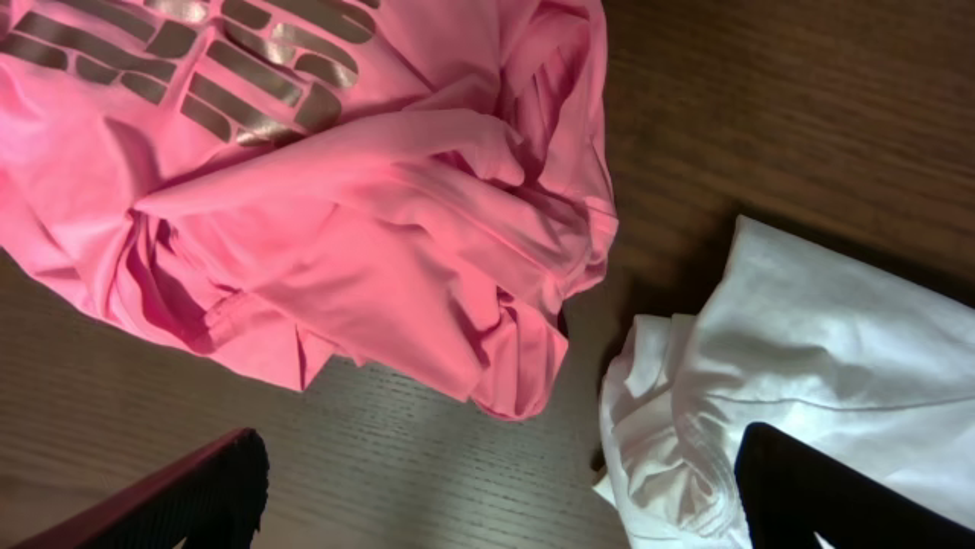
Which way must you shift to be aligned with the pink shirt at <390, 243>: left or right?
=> left
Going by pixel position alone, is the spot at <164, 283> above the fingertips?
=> yes
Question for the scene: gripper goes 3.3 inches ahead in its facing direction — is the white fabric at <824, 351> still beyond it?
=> yes
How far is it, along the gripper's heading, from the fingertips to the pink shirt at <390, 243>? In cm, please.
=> 12.3
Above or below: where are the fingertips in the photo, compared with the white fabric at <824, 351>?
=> below
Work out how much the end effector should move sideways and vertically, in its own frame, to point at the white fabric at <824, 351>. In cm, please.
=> right by 16.3 and down by 6.6
